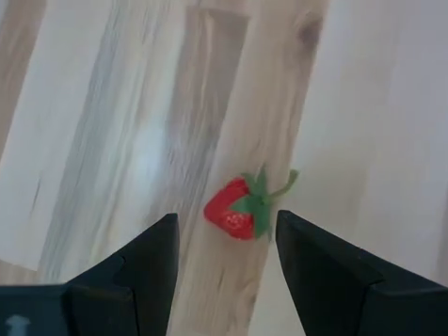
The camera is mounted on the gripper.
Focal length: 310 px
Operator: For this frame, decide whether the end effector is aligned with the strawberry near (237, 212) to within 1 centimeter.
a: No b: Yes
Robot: a: No
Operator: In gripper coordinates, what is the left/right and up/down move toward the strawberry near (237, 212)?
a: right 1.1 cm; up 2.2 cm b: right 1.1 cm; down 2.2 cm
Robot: b: right 1.1 cm; down 2.2 cm
